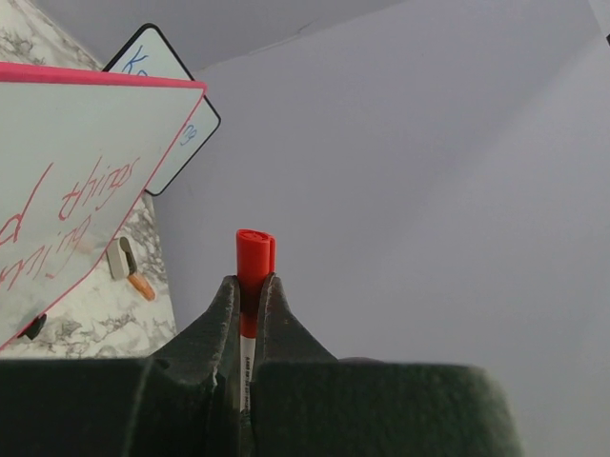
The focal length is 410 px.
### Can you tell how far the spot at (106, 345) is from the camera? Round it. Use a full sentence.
The distance from the camera to the spot at (106, 345) comes out to 57 cm.

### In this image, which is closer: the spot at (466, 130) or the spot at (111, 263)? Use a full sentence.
In the comparison between the spot at (466, 130) and the spot at (111, 263), the closer to the camera is the spot at (111, 263).

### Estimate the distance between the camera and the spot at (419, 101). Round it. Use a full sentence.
The camera is separated from the spot at (419, 101) by 85 cm.

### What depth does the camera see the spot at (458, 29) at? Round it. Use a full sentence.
From the lens, the spot at (458, 29) is about 85 cm away.

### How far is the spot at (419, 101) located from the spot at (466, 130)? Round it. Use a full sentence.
The distance separating the spot at (419, 101) and the spot at (466, 130) is roughly 11 cm.

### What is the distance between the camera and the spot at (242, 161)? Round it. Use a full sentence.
The camera sees the spot at (242, 161) at a depth of 88 cm.

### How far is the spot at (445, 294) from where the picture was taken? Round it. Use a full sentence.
Looking through the camera, the spot at (445, 294) is about 79 cm away.

